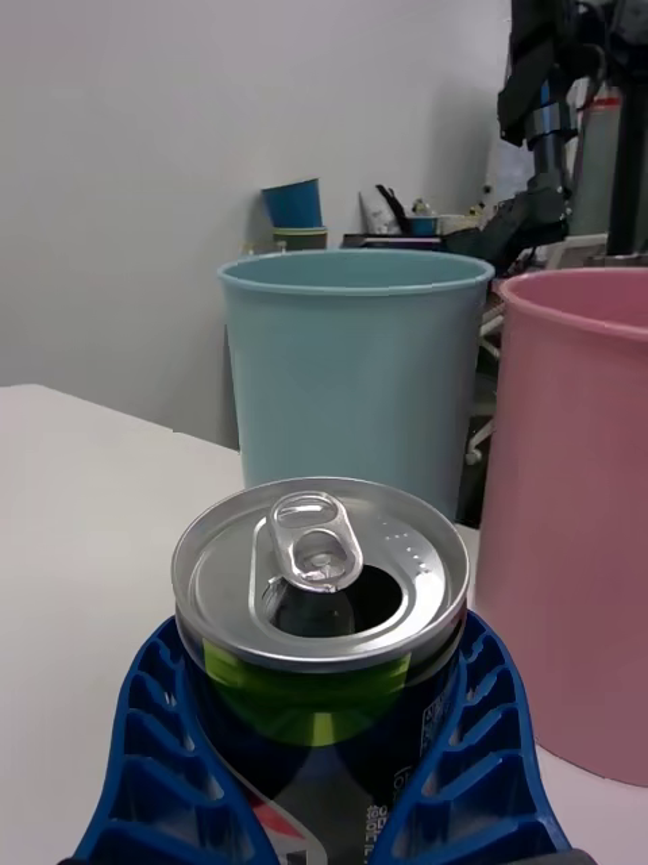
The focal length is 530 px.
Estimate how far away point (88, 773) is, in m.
0.266
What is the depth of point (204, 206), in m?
1.643
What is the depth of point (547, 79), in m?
0.500
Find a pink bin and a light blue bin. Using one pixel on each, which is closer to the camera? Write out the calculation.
Pink bin: at (563, 557), depth ≈ 23.0 cm
Light blue bin: at (370, 365), depth ≈ 26.8 cm
Depths: 23.0 < 26.8
Answer: pink bin
